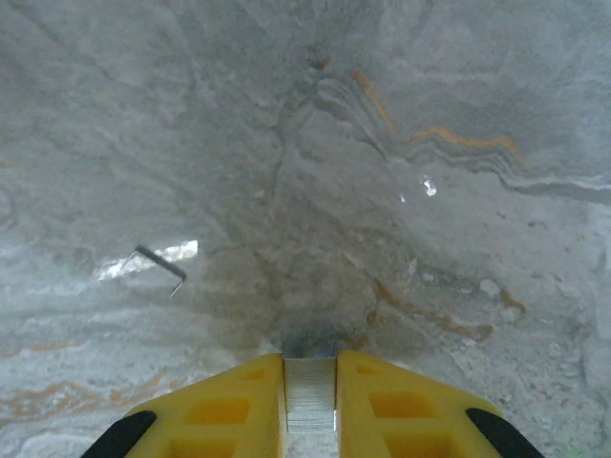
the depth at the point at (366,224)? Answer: 8.1 centimetres.
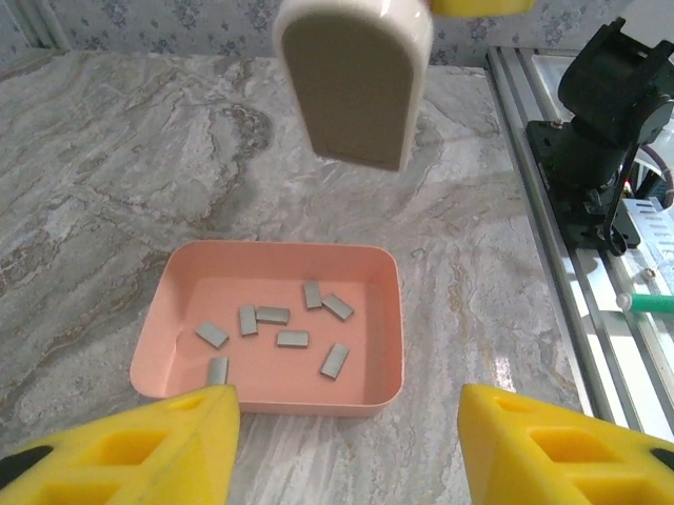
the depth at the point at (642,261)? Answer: 38.7 centimetres.
